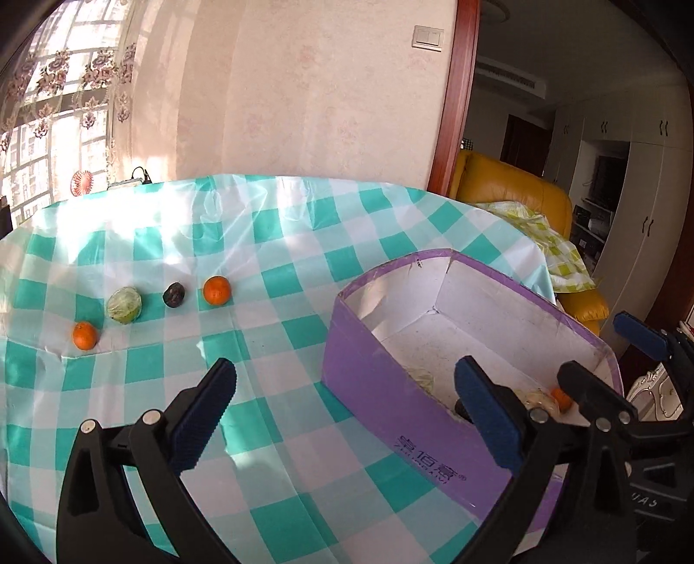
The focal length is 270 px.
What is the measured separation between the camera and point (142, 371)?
242 mm

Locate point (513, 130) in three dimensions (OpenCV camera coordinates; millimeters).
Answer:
(2871, -2651, 3340)

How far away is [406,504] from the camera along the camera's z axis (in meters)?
0.18

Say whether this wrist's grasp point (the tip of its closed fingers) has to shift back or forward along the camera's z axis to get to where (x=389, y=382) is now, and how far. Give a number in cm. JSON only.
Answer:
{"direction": "forward", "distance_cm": 5.7}

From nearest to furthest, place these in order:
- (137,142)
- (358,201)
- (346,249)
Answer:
(346,249) < (358,201) < (137,142)

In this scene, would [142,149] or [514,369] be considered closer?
[514,369]

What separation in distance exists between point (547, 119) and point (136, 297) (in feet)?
17.62

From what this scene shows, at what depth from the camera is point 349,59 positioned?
60.3cm

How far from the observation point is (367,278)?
0.904 ft

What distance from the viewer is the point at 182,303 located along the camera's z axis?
14.08 inches

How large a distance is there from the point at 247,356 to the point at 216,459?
13.6 cm

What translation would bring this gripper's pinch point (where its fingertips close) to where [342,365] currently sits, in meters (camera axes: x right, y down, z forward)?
(-0.003, 0.040, 0.111)

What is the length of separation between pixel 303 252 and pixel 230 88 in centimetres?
82.1

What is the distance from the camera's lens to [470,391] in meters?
0.09

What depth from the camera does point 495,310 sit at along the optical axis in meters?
0.35

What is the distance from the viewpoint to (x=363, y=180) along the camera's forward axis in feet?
2.57

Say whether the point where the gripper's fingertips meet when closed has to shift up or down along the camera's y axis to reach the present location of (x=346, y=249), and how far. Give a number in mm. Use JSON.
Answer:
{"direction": "up", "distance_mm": 98}

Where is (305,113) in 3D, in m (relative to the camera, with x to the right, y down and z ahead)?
(-0.131, -0.556, 0.731)

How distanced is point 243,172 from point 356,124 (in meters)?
0.46

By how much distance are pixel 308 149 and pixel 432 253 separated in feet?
2.08

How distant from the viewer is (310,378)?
292mm

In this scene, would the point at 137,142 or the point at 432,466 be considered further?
the point at 137,142

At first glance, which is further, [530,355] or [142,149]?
[142,149]

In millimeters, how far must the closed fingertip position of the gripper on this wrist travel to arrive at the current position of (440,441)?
107

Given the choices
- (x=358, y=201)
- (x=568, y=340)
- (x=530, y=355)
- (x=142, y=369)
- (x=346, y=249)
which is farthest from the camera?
(x=358, y=201)

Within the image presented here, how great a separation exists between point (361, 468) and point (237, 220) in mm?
405

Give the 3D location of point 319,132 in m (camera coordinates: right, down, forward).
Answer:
(-0.085, -0.485, 0.753)
